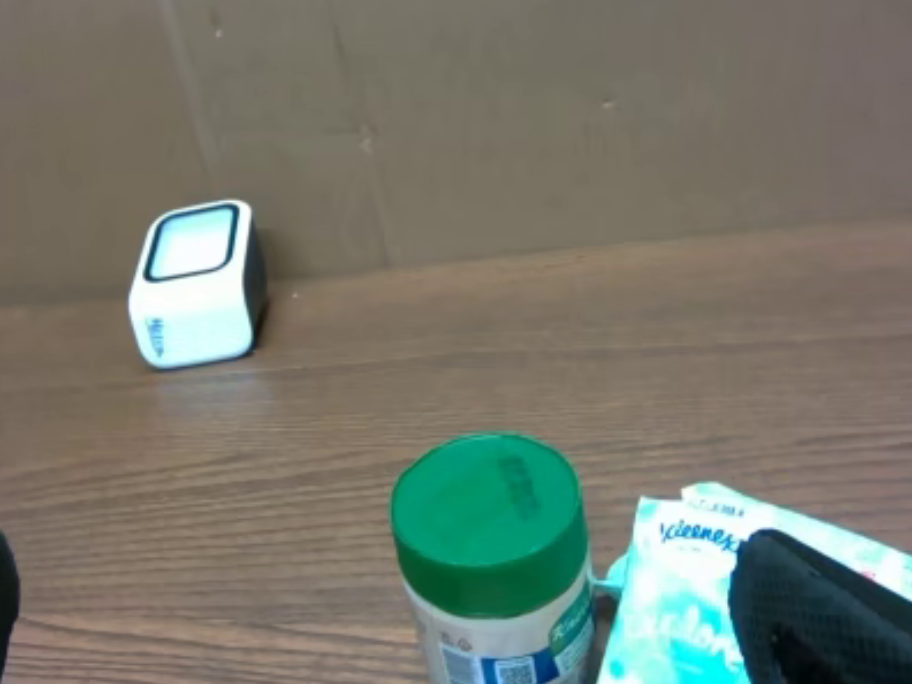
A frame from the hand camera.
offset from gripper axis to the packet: 0.09 m to the right, then 0.13 m down.
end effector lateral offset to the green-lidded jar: 0.03 m to the right.
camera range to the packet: 0.23 m.
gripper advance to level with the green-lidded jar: 0.11 m.
